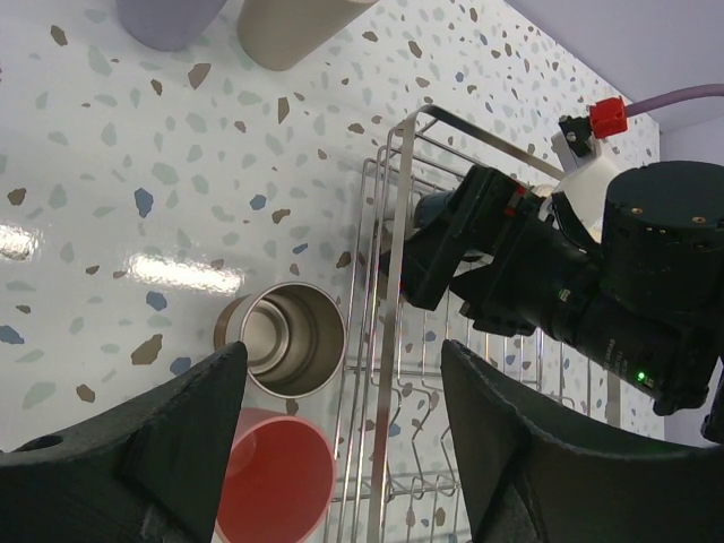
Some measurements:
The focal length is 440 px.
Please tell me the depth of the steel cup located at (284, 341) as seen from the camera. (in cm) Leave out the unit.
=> 37
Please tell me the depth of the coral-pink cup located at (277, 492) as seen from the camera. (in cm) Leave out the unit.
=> 29
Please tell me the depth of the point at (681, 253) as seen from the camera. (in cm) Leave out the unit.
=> 18
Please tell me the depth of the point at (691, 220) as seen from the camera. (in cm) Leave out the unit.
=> 18
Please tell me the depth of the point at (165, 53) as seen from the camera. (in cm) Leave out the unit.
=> 34
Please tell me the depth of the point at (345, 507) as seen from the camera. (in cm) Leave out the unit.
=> 40
